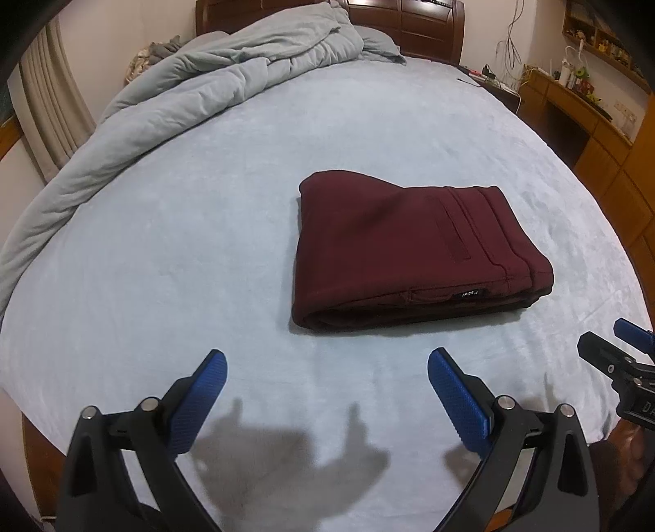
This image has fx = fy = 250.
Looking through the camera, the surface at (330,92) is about 25.0 inches away.
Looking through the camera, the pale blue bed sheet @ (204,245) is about 12.2 inches away.
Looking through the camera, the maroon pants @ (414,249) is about 9.4 inches away.
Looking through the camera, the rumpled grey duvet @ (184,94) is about 18.7 inches away.
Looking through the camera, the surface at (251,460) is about 7.0 inches away.
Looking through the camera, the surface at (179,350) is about 9.1 inches away.
